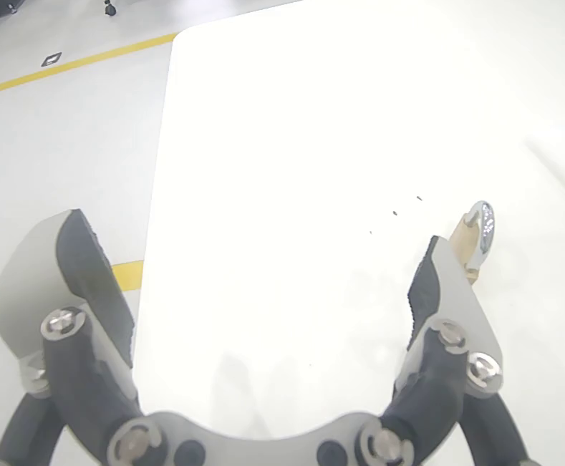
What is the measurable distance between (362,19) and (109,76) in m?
1.784

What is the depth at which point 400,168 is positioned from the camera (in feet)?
0.915

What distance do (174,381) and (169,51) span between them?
1.956m

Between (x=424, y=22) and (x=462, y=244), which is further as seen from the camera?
(x=424, y=22)

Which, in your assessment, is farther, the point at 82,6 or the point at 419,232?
the point at 82,6

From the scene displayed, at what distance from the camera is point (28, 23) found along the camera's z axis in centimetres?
242.1

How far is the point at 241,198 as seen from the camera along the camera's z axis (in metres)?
0.288

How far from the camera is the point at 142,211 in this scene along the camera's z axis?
1216 millimetres

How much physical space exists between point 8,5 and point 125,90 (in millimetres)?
2208

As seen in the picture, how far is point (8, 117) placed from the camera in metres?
1.737

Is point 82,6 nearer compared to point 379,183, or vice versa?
point 379,183

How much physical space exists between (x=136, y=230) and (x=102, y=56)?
1342mm

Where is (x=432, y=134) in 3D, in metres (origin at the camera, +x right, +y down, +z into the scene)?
(0.128, -0.084, 0.292)

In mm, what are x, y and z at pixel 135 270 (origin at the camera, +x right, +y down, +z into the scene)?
(-477, 124, 1094)

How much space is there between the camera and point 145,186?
1274mm

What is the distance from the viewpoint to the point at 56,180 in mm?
1392

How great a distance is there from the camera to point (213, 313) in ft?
0.790

